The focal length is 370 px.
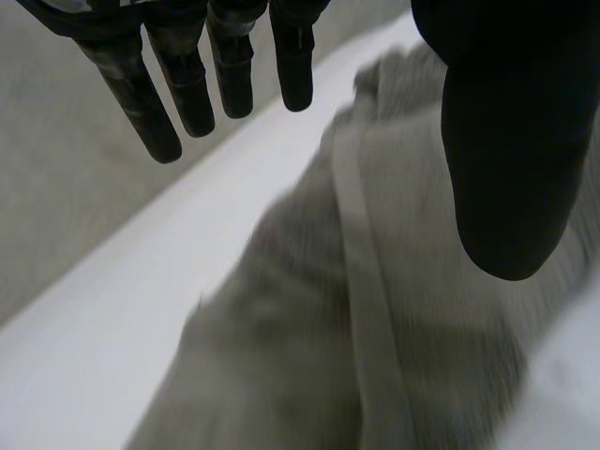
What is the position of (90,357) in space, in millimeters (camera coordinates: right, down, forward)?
(-196, 121, 340)

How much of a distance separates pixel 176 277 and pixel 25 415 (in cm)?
17.0

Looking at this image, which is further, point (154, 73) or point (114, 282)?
point (154, 73)

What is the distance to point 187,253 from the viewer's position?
0.411 m

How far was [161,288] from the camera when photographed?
375 millimetres

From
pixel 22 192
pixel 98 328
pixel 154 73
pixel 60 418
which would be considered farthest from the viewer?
pixel 154 73

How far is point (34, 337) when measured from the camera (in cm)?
45.8

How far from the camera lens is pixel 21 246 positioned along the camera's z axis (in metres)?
0.579

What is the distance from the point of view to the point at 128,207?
2.205 feet

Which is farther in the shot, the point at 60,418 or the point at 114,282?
the point at 114,282

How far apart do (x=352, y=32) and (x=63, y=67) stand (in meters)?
0.693

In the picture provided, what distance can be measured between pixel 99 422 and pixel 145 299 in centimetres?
13.3

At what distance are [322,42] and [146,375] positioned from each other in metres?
0.869

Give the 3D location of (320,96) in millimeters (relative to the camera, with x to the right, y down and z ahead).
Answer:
(33, -230, 640)

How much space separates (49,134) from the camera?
587 mm

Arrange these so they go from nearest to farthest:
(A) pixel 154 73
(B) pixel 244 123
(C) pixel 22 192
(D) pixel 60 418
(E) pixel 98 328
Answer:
(D) pixel 60 418, (E) pixel 98 328, (C) pixel 22 192, (A) pixel 154 73, (B) pixel 244 123

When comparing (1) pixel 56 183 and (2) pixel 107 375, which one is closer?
(2) pixel 107 375

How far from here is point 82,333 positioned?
0.393 m

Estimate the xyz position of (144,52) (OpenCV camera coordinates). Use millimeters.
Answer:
(-280, -315, 655)

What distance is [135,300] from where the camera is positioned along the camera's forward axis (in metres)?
0.385

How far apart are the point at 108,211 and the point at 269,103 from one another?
41.2cm

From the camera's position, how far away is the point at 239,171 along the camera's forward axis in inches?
21.41

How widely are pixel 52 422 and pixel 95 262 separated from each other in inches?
13.45
